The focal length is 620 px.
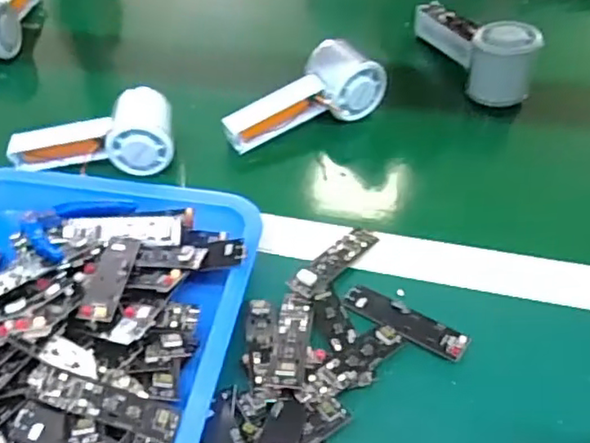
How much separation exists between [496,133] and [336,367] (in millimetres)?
370

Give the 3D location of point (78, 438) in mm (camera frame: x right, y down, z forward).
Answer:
(-125, 125, 341)

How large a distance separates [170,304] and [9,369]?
0.11 meters

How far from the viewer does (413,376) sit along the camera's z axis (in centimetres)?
42.3

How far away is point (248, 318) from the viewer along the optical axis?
44.8cm

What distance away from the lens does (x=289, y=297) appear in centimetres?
46.1

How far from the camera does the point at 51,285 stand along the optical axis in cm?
43.5

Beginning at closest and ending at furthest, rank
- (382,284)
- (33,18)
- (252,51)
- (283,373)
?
(283,373), (382,284), (33,18), (252,51)

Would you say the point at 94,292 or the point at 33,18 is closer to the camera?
the point at 94,292

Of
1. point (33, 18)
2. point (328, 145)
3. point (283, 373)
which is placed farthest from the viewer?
point (33, 18)

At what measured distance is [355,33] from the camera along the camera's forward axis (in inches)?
42.08

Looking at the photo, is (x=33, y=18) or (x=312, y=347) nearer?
(x=312, y=347)

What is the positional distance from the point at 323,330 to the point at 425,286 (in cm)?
9.1

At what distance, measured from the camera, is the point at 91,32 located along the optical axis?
3.188 feet

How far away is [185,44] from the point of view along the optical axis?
3.387 feet

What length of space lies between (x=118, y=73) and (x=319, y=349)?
747 mm

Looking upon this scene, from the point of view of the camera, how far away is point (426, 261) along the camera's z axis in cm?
49.8

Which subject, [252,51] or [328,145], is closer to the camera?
[328,145]

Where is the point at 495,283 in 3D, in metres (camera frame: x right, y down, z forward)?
(0.151, 0.048, 0.481)

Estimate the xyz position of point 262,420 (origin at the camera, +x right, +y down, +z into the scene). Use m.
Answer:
(-0.021, 0.129, 0.390)

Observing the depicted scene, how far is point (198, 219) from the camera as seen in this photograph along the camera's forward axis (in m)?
0.51

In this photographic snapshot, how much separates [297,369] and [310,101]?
0.29 m

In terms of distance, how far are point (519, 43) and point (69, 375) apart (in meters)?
0.48
